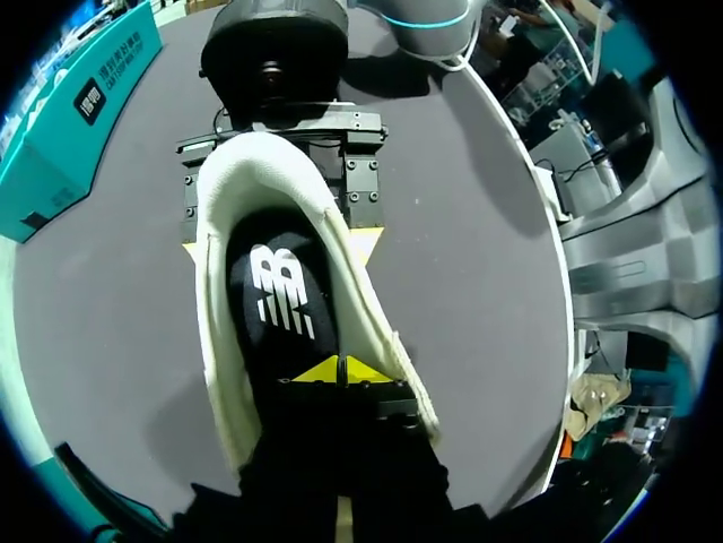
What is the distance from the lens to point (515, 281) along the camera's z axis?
0.226 m

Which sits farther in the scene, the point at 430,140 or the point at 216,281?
the point at 430,140

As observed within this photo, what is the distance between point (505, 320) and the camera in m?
0.214

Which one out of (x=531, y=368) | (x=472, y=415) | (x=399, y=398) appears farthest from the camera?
(x=531, y=368)

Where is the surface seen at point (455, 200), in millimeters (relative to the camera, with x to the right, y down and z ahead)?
(106, -72, 224)

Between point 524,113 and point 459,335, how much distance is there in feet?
7.273

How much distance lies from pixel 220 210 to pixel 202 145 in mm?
70

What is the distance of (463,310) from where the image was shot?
0.204 metres

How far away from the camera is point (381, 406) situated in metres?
0.073

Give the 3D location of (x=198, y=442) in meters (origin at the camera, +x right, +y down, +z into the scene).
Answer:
(-0.135, 0.150, 0.134)

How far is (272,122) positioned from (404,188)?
13.8cm

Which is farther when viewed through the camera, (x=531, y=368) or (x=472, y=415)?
(x=531, y=368)

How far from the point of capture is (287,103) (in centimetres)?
11.0

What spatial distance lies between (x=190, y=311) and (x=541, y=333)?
377 mm

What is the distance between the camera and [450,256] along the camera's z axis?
0.690ft

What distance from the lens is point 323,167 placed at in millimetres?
199

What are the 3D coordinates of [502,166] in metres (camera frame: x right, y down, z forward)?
(0.202, -0.141, 0.257)

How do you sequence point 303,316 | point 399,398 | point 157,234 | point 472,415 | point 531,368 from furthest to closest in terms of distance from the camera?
point 531,368
point 472,415
point 157,234
point 303,316
point 399,398

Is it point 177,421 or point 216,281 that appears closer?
point 216,281

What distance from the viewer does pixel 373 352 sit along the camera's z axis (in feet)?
0.322

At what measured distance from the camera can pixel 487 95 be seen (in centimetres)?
30.1

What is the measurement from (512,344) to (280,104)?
0.298m

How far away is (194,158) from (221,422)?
0.140 m
